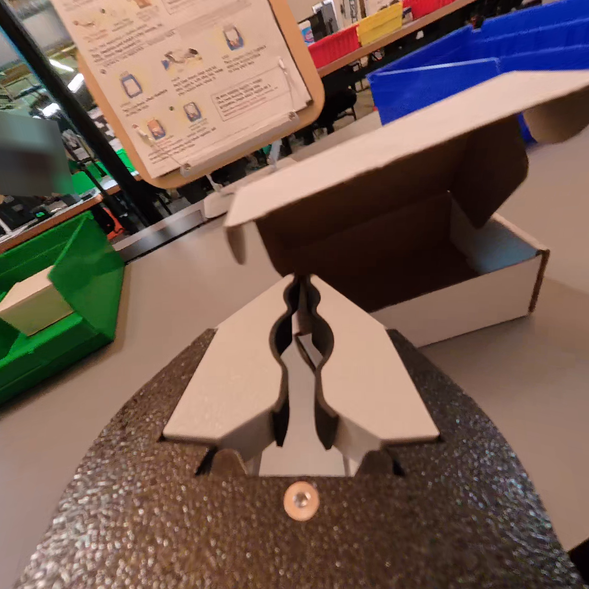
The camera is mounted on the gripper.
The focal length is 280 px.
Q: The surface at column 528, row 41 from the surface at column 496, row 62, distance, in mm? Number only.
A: 255
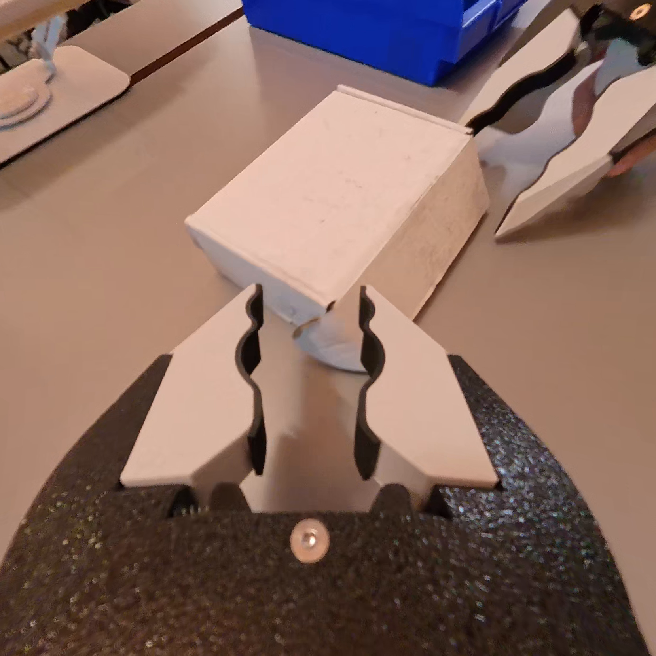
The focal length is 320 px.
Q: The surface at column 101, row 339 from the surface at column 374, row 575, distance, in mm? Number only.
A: 230
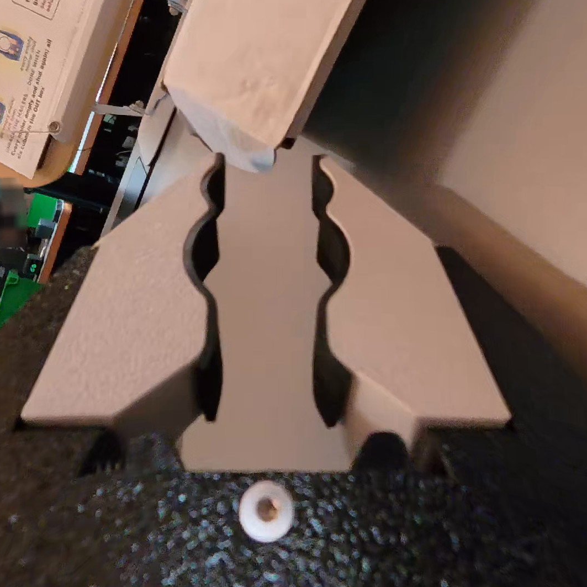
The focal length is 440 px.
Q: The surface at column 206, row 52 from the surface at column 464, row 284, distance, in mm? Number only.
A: 102
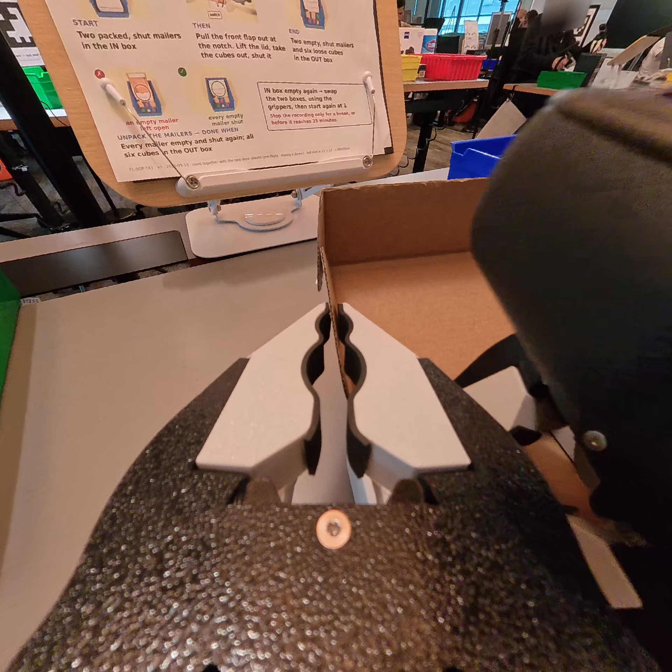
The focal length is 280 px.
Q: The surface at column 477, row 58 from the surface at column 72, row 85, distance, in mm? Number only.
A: 2223
